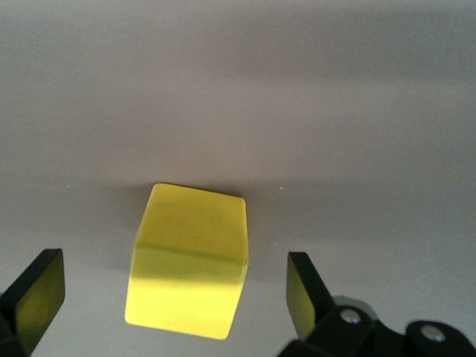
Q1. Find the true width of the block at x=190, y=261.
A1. The block at x=190, y=261: about 4.8 centimeters.

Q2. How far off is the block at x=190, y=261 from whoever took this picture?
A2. The camera is 16.0 centimeters from the block at x=190, y=261.

